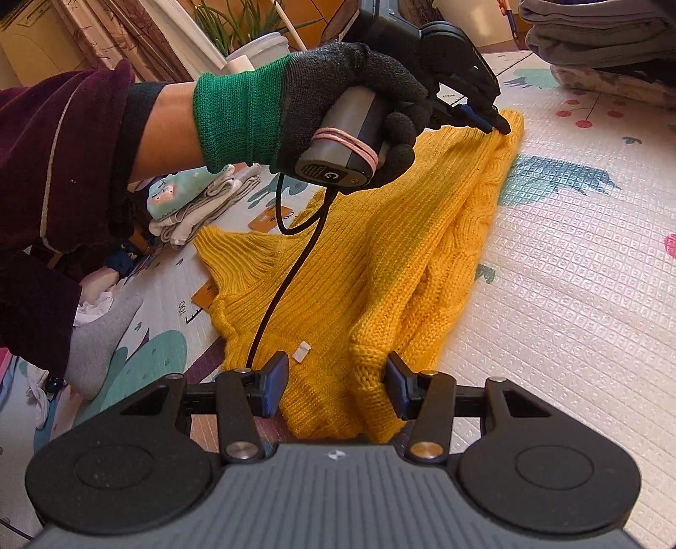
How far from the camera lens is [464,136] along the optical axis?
0.306 m

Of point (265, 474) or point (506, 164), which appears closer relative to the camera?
point (265, 474)

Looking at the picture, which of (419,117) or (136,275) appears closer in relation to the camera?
(419,117)

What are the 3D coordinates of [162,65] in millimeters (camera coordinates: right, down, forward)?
(-509, -650, 656)

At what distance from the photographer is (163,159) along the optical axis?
0.549 feet

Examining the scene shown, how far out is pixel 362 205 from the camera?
1.051 ft

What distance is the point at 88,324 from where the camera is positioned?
44.8cm

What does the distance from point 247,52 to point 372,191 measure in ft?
3.024

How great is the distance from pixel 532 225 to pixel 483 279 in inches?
2.60

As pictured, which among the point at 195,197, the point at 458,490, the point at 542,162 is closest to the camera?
the point at 458,490

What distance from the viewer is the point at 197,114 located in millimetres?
157

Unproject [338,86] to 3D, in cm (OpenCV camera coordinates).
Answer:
(0.3, -11.7, 15.8)

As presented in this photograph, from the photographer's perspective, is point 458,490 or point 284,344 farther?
point 284,344

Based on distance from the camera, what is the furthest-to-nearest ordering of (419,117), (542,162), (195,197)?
(195,197)
(542,162)
(419,117)

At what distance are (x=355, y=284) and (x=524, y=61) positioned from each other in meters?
0.749

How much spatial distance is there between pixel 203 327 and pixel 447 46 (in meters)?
0.366

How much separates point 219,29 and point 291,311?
1417mm

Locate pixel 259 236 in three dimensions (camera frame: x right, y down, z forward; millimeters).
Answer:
(-92, -60, 380)

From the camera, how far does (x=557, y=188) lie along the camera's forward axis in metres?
0.212

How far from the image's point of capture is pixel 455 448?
0.435 feet

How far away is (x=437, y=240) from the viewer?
0.649 feet

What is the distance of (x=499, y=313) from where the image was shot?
17.4cm

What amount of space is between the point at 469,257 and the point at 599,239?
0.103 m
